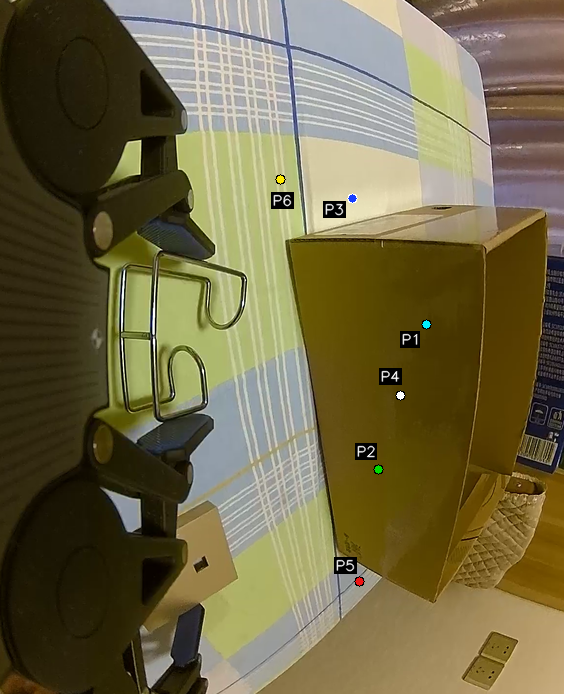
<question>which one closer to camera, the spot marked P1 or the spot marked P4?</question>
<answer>spot marked P1</answer>
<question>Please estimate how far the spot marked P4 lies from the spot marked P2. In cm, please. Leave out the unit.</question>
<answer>7.2</answer>
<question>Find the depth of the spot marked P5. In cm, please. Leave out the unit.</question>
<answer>43.4</answer>
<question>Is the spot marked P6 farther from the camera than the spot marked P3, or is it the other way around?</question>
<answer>spot marked P3</answer>
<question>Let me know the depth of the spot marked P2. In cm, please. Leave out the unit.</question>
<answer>24.8</answer>
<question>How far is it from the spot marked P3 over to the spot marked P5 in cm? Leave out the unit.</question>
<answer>48.6</answer>
